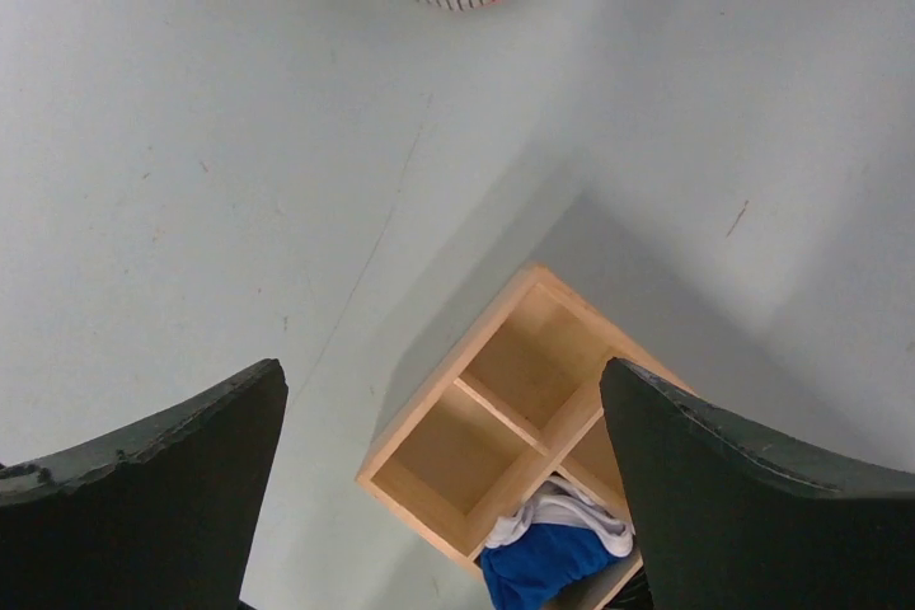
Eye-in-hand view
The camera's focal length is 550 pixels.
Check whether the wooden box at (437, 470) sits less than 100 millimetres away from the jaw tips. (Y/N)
N

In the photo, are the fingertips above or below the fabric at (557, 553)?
above

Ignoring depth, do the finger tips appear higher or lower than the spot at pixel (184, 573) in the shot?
higher

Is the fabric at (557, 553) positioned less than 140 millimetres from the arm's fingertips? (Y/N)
N

